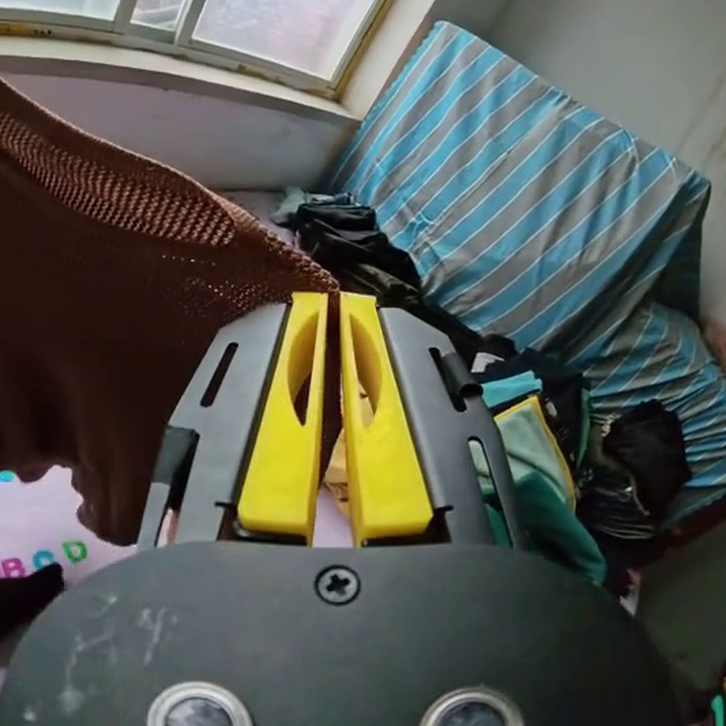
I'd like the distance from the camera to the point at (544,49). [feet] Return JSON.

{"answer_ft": 4.7}

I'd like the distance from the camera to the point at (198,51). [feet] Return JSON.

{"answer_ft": 3.5}

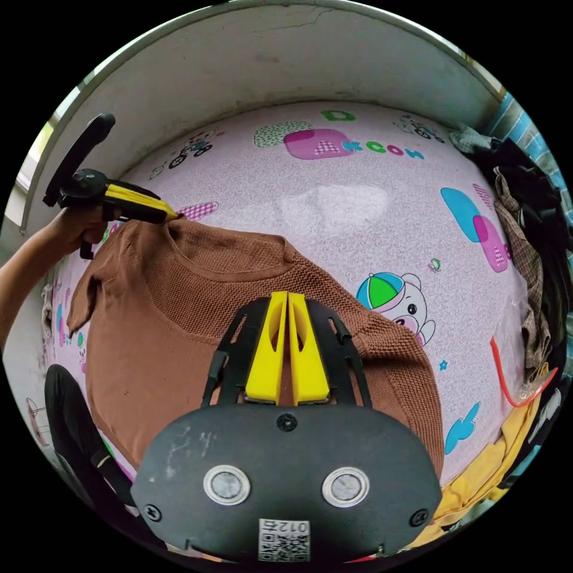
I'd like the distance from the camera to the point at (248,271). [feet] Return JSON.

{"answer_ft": 0.7}

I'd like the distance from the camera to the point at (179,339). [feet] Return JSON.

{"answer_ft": 0.6}

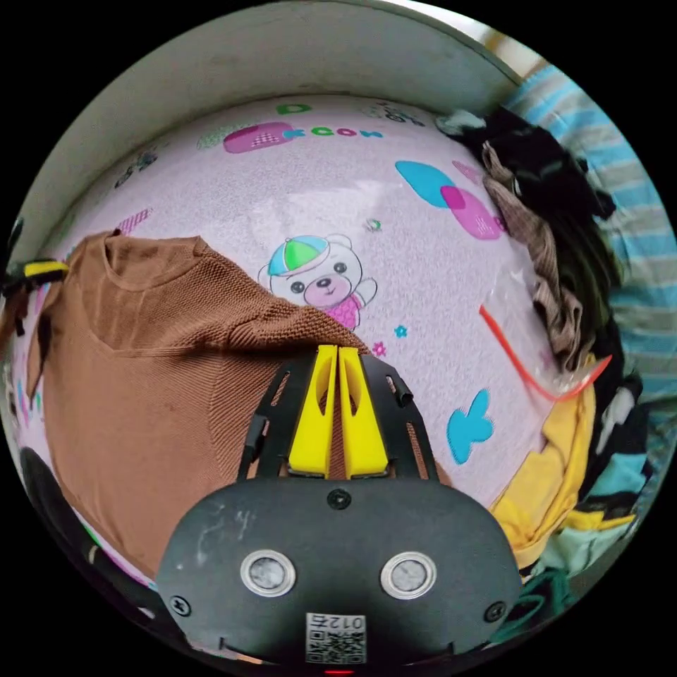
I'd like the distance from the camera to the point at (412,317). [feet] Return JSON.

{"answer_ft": 0.7}

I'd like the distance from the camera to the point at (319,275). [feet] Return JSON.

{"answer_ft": 0.7}

